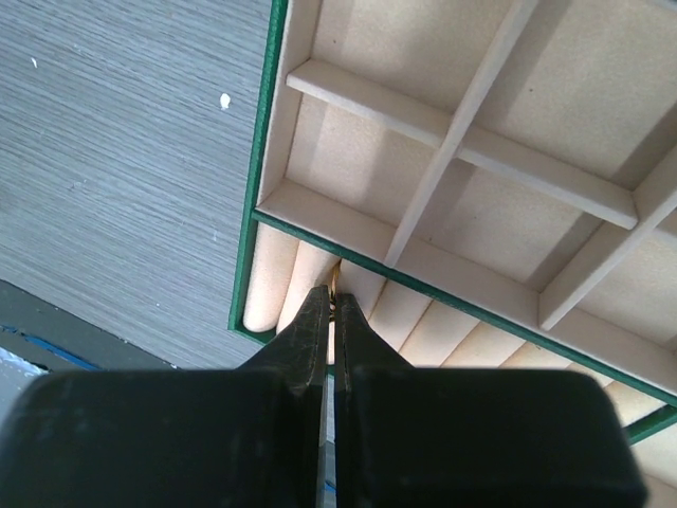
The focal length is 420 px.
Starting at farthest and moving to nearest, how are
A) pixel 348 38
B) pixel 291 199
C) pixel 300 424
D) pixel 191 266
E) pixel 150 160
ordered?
pixel 191 266, pixel 150 160, pixel 291 199, pixel 348 38, pixel 300 424

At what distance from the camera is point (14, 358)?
34.7 cm

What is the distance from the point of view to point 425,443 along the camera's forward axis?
0.03 metres

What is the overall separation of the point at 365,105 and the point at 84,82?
0.11 metres

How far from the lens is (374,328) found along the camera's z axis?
155 millimetres

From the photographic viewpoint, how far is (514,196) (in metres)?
0.12

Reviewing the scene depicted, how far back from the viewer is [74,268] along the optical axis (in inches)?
9.17

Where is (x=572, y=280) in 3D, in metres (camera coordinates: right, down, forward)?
(0.066, 0.008, 0.116)

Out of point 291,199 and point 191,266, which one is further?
point 191,266

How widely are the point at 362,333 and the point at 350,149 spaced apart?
0.06 metres

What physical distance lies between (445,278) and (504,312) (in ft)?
0.07

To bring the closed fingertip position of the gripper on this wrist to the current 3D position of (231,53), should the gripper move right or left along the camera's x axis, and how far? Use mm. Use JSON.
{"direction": "left", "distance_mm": 31}

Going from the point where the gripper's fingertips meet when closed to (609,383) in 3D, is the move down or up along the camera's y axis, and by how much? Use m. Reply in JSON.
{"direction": "down", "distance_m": 0.024}

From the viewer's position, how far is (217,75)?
132 millimetres

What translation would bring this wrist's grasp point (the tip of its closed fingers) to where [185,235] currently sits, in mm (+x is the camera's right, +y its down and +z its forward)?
(-66, -26, 35)

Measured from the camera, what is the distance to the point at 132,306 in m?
0.24

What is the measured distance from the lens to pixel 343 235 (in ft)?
0.43

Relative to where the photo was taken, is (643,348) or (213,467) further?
(643,348)

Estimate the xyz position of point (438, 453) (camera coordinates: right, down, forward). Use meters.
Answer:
(0.007, 0.015, 0.031)

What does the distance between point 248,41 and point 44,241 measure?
180 mm

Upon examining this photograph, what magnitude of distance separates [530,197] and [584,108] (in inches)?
1.05

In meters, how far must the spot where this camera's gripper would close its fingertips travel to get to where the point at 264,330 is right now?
0.04

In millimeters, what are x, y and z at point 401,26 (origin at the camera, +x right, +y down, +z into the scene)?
(16, -58, 105)

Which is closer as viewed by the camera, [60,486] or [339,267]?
[60,486]

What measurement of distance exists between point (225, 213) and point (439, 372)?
0.15 m

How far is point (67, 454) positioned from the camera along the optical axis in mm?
31

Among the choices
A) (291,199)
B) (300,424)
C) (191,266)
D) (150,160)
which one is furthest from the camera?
(191,266)
